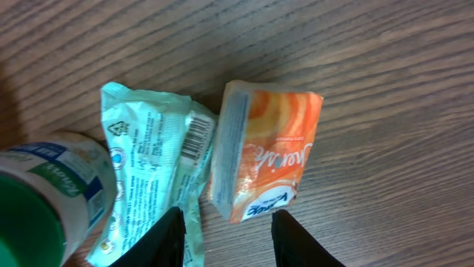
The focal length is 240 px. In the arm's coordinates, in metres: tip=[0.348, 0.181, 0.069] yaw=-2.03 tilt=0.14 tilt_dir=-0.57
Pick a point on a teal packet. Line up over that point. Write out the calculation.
Teal packet: at (158, 125)
Going straight down, the gripper lands at: (234, 184)
Gap right in the image ≈ -0.045 m
Gap up in the image ≈ 0.025 m
Image right, in the arm's axes = (cos(yaw), sin(yaw)) = (cos(-2.03), sin(-2.03)) = (-0.443, -0.896)
Image up, in the arm's axes = (-sin(yaw), cos(yaw)) = (0.896, -0.443)
Move = gap right · image right + gap up · image up = -0.045 · (-0.443, -0.896) + 0.025 · (0.896, -0.443) = (0.042, 0.029) m
Target = tip + move = (0.348, 0.181) + (0.042, 0.029) = (0.390, 0.210) m
Distance to move = √(0.042² + 0.029²) = 0.051 m
Lined up already (within 0.02 m)? 0.051 ≥ 0.02, so no
